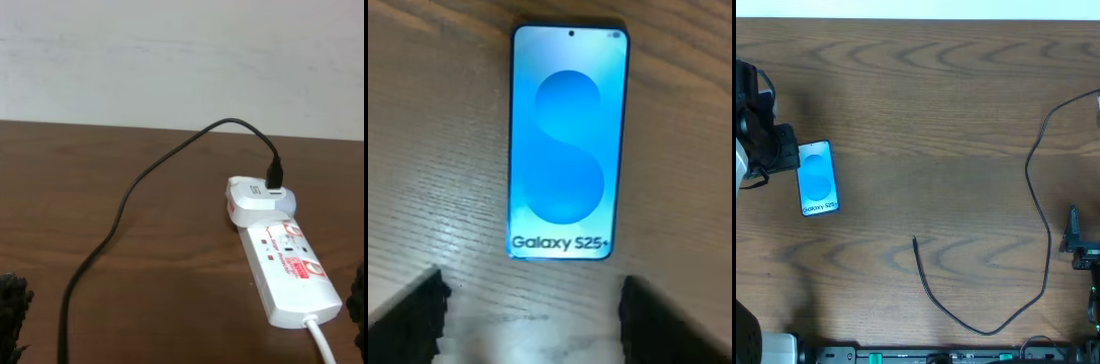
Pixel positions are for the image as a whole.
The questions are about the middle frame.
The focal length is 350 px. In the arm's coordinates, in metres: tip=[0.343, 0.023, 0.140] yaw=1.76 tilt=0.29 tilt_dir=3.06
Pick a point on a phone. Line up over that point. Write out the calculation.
Phone: pixel (568, 139)
Where the gripper would land: (513, 183)
Error right in the image ≈ 0.036 m
Error up in the image ≈ 0.030 m
Image right, in the arm's axes = (cos(yaw), sin(yaw)) = (cos(1.76), sin(1.76)) = (-0.188, 0.982)
Image up, in the arm's axes = (-sin(yaw), cos(yaw)) = (-0.982, -0.188)
Move = error right · image right + error up · image up = 0.036 · (-0.188, 0.982) + 0.030 · (-0.982, -0.188) = (-0.036, 0.030) m
New position = tip + move = (0.343, 0.023) + (-0.036, 0.030) = (0.307, 0.053) m
Length of the move = √((-0.036)² + 0.030²) = 0.047 m
Lined up already (within 0.02 m)? 0.047 ≥ 0.02, so no
